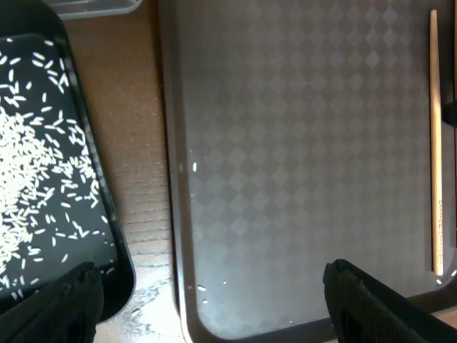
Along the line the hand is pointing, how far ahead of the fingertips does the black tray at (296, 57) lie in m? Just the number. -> 0.190
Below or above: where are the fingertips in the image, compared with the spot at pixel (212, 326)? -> above
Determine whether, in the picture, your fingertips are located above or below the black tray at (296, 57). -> below
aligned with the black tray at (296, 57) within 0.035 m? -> nope
